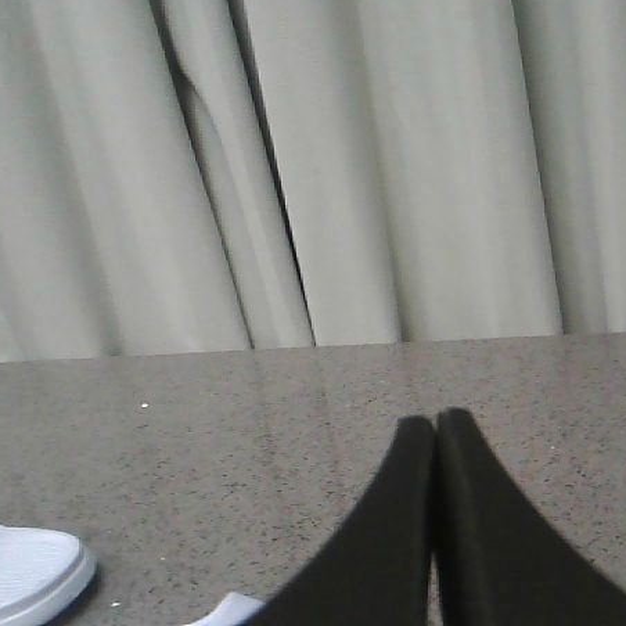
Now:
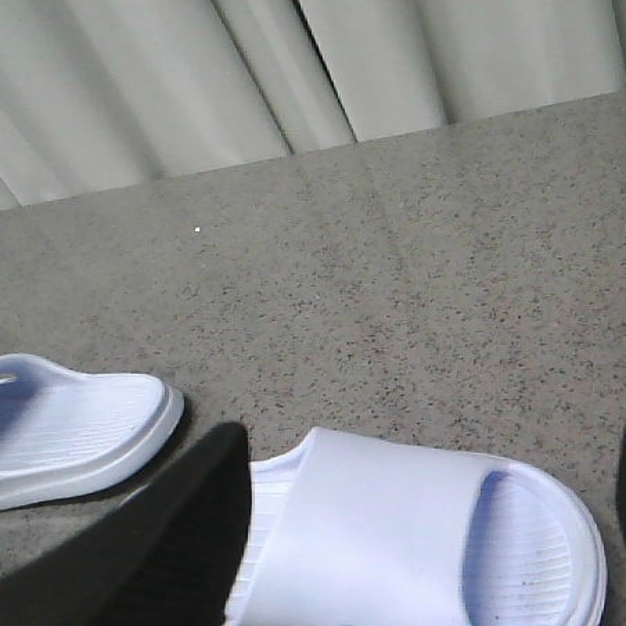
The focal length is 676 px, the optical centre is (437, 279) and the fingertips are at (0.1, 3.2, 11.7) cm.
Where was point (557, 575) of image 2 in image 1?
out of view
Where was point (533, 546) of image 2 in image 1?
out of view
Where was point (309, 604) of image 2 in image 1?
out of view
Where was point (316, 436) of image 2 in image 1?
[232, 598]
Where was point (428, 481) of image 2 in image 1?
out of view
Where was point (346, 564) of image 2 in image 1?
out of view
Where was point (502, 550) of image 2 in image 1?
out of view
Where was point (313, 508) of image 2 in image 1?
out of view
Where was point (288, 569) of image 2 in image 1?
out of view
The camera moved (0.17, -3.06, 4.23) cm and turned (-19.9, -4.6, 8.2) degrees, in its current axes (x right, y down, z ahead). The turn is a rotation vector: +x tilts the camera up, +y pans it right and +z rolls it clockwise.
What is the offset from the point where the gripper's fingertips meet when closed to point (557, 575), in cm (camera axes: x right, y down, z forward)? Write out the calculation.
Same point in image 1: out of view, so can't triangulate
Depth by eye: about 25.4 cm
Right of the camera = (x - centre x) * depth / focal length = (557 - 437) * 25.4 / 676 = 4.5 cm
Down from the camera = (y - centre y) * depth / focal length = (575 - 279) * 25.4 / 676 = 11.1 cm
From the fingertips = (right, down, depth) - fingertips = (4.5, 11.1, 25.4) - (0.1, 3.2, 11.7) = (4.4, 7.9, 13.7) cm
Would the fingertips close on that exact spot? no
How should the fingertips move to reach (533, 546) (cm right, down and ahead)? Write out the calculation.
Same point in image 1: out of view, so can't triangulate
Depth by eye: about 27.0 cm
Right of the camera = (x - centre x) * depth / focal length = (533 - 437) * 27.0 / 676 = 3.8 cm
Down from the camera = (y - centre y) * depth / focal length = (546 - 279) * 27.0 / 676 = 10.7 cm
From the fingertips = (right, down, depth) - fingertips = (3.8, 10.7, 27.0) - (0.1, 3.2, 11.7) = (3.7, 7.5, 15.3) cm
Would the fingertips close on that exact spot? no
